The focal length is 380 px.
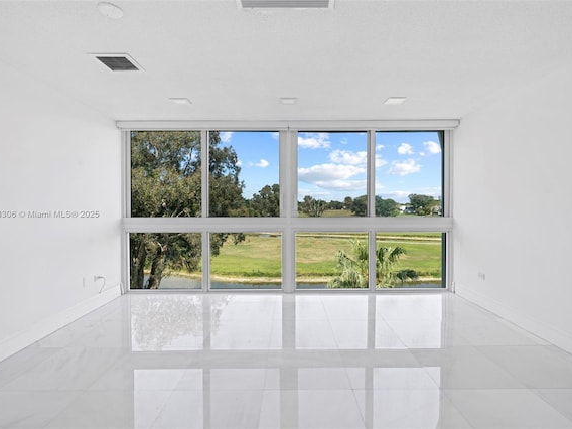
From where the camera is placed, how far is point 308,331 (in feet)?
13.8

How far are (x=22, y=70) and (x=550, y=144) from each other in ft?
17.5

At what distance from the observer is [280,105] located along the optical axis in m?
4.95

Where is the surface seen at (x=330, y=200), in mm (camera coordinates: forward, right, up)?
(6223, 737, 223)

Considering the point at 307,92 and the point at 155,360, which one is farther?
the point at 307,92

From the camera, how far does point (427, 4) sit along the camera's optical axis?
2.54 meters

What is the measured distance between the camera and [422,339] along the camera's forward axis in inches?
155

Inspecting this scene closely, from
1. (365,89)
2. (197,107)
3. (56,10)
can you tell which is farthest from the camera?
(197,107)

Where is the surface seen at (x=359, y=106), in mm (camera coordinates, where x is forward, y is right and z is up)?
(5028, 970, 1435)

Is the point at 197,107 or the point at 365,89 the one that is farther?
the point at 197,107

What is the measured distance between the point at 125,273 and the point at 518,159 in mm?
5810

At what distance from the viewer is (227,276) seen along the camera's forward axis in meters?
6.30

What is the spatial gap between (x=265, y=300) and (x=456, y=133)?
3.96 metres

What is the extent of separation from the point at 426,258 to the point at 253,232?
2.89m

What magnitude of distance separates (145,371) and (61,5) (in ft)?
9.21

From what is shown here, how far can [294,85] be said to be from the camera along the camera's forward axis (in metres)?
4.15

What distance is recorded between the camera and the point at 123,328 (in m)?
4.37

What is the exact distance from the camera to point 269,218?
20.2 feet

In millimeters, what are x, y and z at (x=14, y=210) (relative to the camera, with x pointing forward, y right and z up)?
(3703, -2609, 34)

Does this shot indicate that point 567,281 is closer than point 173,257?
Yes

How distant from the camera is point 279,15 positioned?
2.69m

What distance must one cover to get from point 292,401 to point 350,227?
12.3 feet

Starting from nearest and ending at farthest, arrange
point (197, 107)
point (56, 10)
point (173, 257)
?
point (56, 10)
point (197, 107)
point (173, 257)
